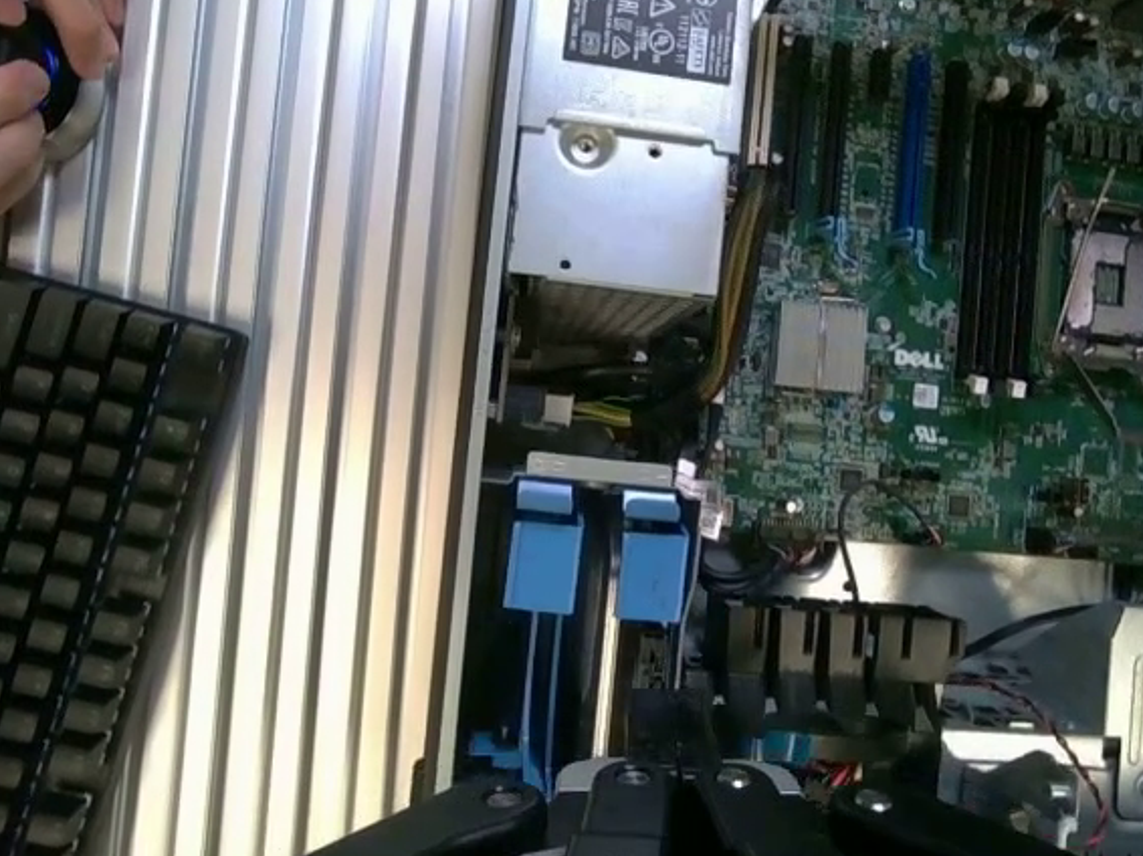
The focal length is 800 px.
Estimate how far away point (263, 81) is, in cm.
38.3
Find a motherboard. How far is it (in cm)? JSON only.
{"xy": [1000, 317], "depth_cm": 39.4}
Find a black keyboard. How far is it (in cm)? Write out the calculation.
Position in the image: (93, 398)
Opposite edges: (101, 297), (101, 792)
Size in pixels = 792 - 297 = 495 px
True size ~ 21.4 cm
Distance from the camera = focal length * true size / size in pixels = 800 * 21.4 / 495 = 34.6 cm
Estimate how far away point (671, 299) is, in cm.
24.5
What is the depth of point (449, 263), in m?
0.39
